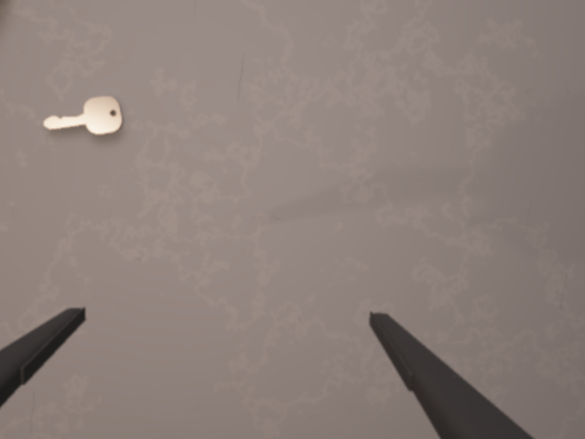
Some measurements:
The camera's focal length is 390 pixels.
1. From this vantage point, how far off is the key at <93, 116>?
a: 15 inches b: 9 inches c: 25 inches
b: 9 inches
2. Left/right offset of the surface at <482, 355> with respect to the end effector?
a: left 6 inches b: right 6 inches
b: right 6 inches
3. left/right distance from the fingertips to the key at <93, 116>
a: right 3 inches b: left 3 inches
b: left 3 inches
